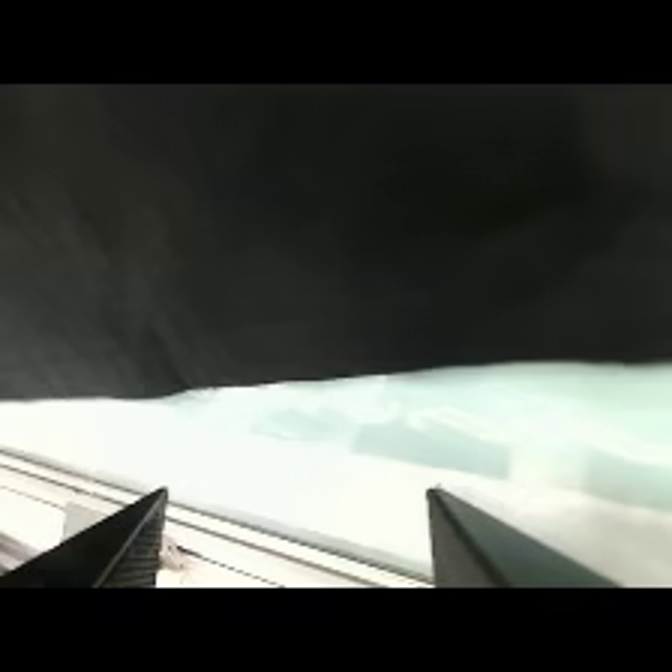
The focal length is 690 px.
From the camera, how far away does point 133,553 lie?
0.16 meters

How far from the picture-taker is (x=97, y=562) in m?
0.14

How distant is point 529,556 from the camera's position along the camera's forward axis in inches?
5.76

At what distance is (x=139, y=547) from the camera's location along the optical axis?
0.17 metres

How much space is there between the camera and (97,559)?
0.471ft

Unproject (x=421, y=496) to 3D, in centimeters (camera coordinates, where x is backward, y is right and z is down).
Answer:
(-24.4, 4.6, 4.4)

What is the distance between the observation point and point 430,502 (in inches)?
7.54

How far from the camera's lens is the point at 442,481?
0.23 m

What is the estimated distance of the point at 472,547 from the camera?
0.526ft

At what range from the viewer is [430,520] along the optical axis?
19.3 centimetres
